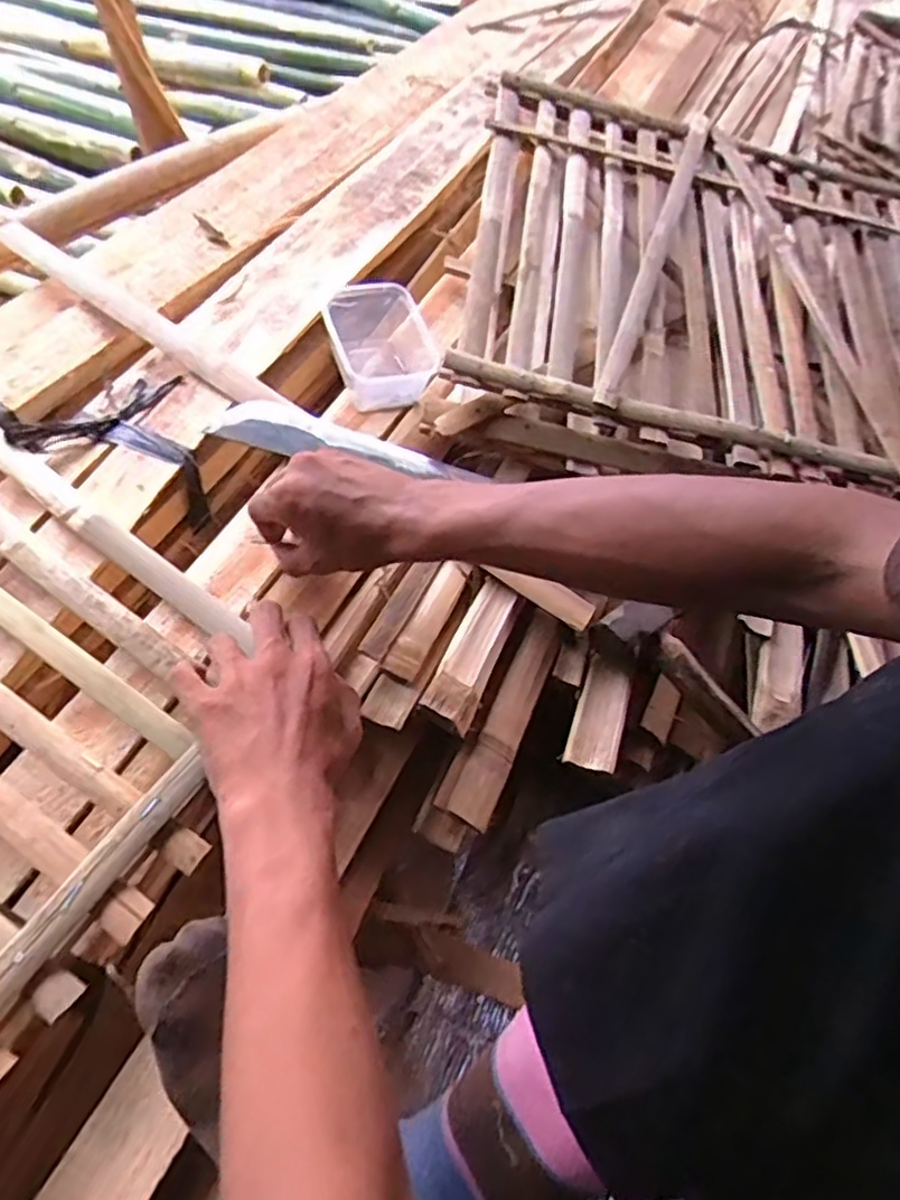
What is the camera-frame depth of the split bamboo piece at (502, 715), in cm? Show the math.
Opposite edges: (559, 625), (455, 818)
Actual span across the view ≈ 16.2 cm
Span in the image = sqrt((559 - 455)^2 + (818 - 625)^2) = 219 px
Focal length ≈ 720 px
Distance = focal length * actual span / span in the image = 720 * 16.2 / 219 = 53.3 cm
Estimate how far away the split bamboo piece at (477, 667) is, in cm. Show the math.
Opposite edges: (509, 590), (443, 717)
Actual span across the view ≈ 10.4 cm
Span in the image = sqrt((509 - 443)^2 + (717 - 590)^2) = 143 px
Distance = focal length * actual span / span in the image = 720 * 10.4 / 143 = 52.4 cm
